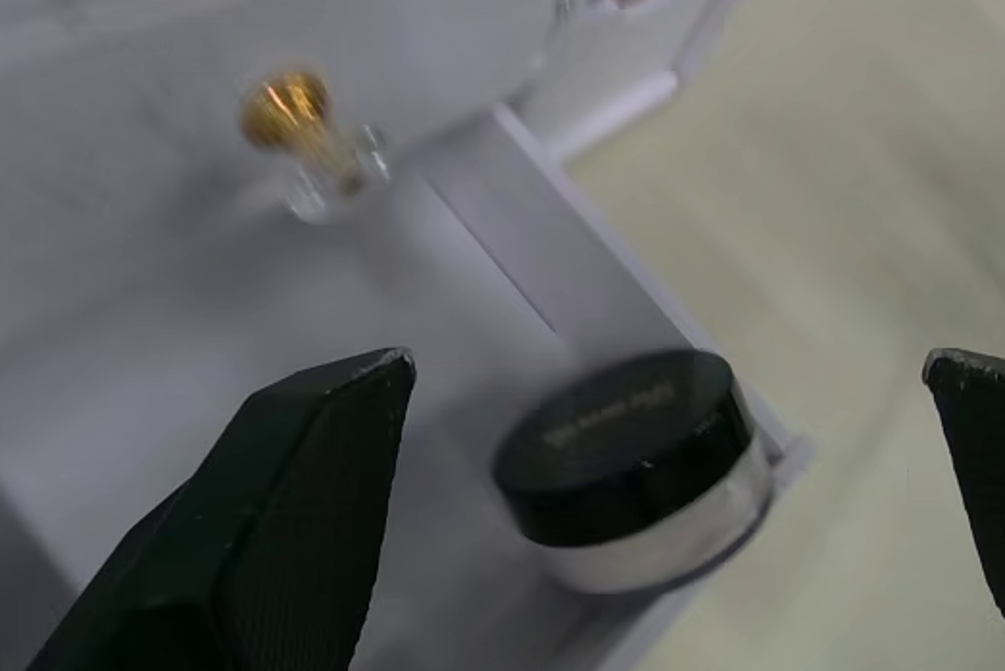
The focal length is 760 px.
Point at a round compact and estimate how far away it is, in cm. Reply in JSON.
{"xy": [637, 479], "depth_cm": 14.0}
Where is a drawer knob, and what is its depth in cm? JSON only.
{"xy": [287, 110], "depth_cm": 12.7}
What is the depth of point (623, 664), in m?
0.140
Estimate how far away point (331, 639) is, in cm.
7.2
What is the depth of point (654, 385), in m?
0.168
